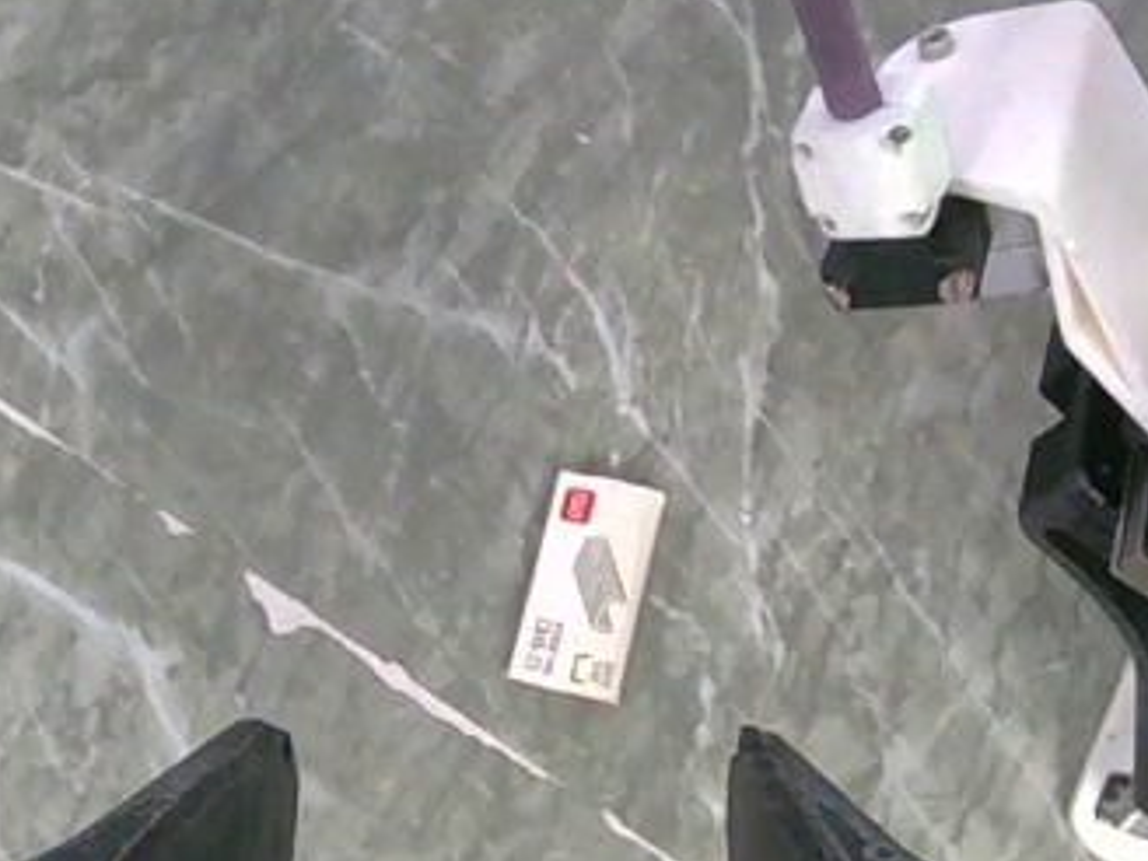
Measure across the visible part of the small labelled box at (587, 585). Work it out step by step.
Real size ≈ 5.3 cm
Opposite edges: (563, 690), (612, 482)
Size in pixels = √((612 − 563)² + (690 − 482)²) = 214 px
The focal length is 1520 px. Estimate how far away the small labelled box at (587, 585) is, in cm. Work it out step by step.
Depth = focal length × real size ÷ size in pixels = 1520 × 5.3 ÷ 214 = 37.6 cm
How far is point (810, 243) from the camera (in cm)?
39.8
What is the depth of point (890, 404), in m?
0.393
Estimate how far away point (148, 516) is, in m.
0.409
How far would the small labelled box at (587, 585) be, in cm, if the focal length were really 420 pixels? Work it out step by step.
Depth = focal length × real size ÷ size in pixels = 420 × 5.3 ÷ 214 = 10.4 cm
